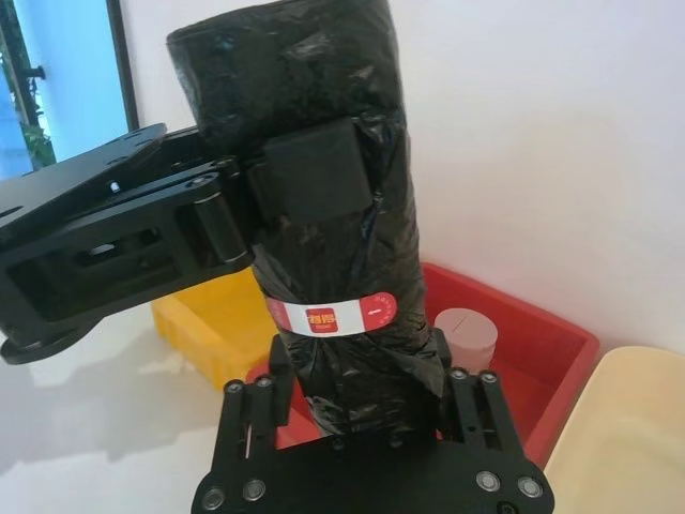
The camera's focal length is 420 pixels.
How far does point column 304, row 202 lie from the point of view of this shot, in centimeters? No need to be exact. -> 9
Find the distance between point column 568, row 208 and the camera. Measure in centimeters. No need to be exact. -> 35
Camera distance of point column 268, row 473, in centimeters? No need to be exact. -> 11
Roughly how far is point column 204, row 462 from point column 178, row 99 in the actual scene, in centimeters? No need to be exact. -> 60
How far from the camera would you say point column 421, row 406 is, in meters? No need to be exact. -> 0.14
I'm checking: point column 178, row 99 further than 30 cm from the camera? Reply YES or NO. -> YES.
